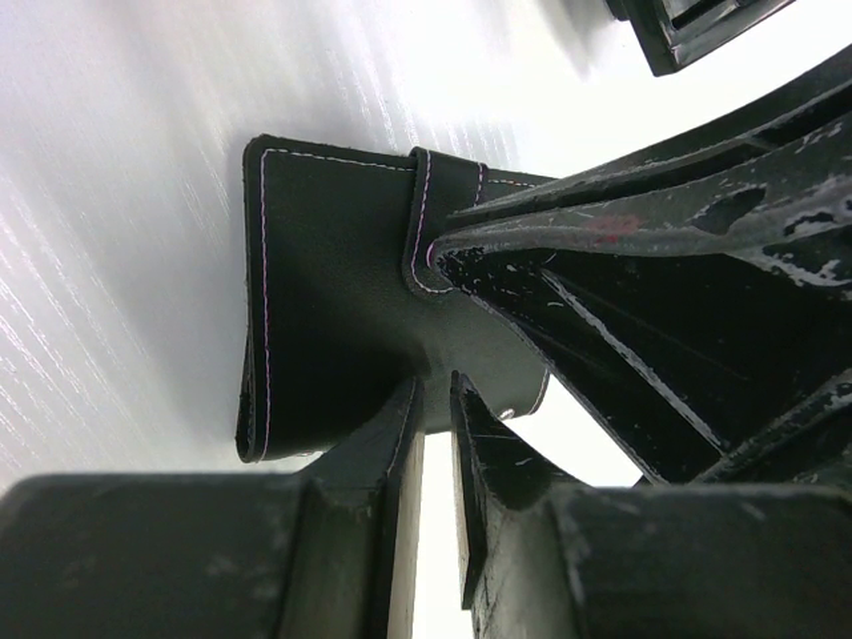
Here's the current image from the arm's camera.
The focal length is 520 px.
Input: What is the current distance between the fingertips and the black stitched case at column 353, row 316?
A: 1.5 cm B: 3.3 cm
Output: B
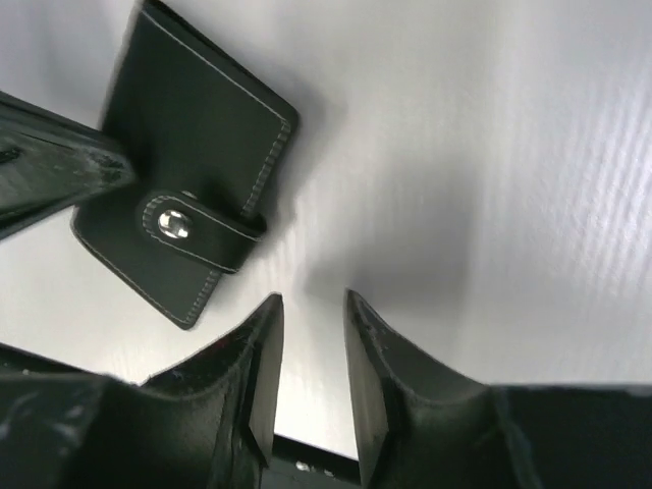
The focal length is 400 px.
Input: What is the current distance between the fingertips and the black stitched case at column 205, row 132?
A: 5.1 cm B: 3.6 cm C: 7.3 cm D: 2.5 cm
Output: C
